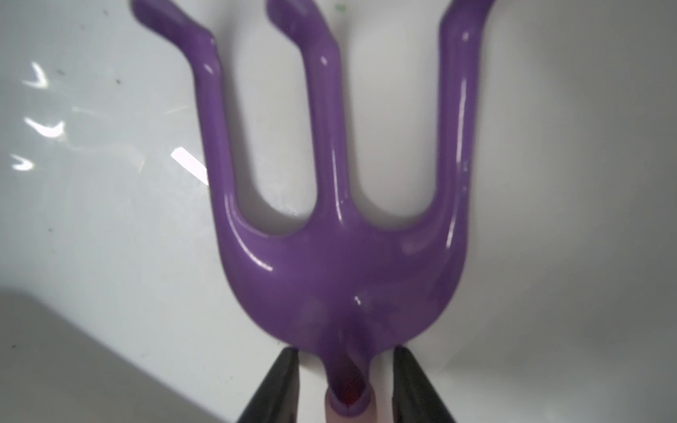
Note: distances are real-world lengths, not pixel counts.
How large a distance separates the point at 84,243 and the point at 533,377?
15.7 cm

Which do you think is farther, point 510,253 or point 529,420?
point 529,420

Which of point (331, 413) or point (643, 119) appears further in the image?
point (331, 413)

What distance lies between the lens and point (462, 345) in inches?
3.55

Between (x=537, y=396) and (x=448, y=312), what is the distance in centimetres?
4.6

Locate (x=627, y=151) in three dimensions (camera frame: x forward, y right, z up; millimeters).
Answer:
(64, 72, 14)

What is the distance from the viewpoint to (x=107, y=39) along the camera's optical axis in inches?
2.64

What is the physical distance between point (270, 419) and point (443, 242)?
61mm

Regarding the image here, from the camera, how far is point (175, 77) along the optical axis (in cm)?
6.9

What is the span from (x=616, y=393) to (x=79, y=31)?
188mm

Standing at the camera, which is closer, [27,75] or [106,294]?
[27,75]

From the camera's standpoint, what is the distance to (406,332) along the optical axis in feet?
0.275

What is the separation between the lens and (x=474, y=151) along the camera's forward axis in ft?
0.225

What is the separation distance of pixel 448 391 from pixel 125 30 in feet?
0.465

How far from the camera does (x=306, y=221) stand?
0.265 ft

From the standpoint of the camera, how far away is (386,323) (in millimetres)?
83

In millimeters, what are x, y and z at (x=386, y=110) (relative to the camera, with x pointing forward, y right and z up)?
(67, 12, 24)

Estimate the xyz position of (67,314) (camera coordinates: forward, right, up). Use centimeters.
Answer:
(10.1, -10.0, -3.6)

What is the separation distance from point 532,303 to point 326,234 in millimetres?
67

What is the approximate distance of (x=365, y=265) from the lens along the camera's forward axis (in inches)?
3.08

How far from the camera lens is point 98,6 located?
6.4 cm
